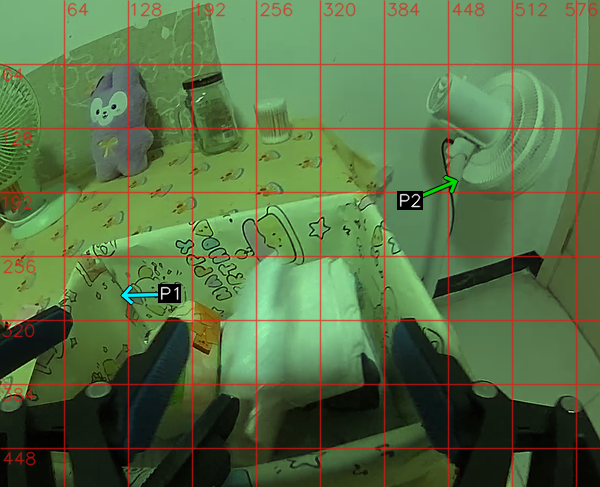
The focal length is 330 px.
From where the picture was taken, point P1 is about 0.212m away.
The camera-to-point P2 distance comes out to 0.634m.
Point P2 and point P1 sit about 0.645m from each other.
